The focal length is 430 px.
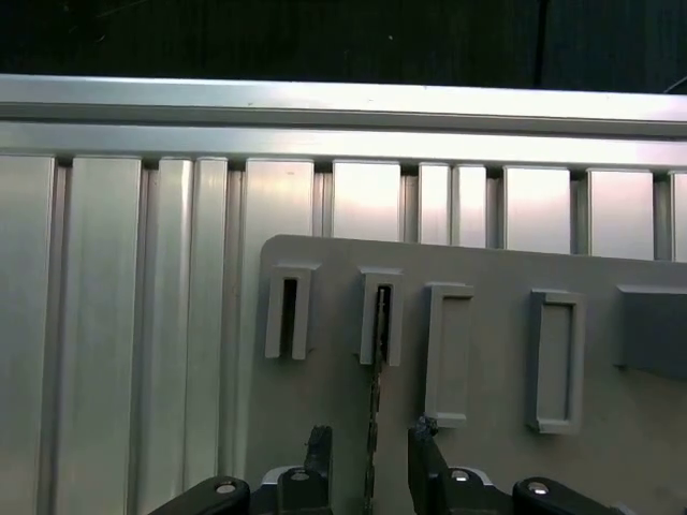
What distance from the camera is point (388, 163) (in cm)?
19.5

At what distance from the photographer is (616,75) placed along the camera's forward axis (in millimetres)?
1058

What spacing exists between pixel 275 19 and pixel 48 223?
102.3 centimetres

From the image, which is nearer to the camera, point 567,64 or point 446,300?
point 446,300

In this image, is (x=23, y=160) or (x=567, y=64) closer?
(x=23, y=160)

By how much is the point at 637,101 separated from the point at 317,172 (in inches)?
6.07

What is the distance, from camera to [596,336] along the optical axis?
0.613 feet

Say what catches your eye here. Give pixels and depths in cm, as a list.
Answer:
- slatted aluminium table (130,321): 19.0 cm
- grey holder (494,268): 18.7 cm

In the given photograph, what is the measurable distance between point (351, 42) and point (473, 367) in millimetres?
1033

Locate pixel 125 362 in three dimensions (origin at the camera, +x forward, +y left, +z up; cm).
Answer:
(18.9, 9.7, -4.4)

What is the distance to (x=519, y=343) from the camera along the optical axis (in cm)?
18.5

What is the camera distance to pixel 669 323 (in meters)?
0.160

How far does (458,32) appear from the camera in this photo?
3.429 ft

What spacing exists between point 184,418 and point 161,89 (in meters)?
0.149

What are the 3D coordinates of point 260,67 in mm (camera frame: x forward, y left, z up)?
(1025, 198, 476)

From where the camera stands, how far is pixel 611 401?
186 mm

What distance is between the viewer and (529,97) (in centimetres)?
19.7
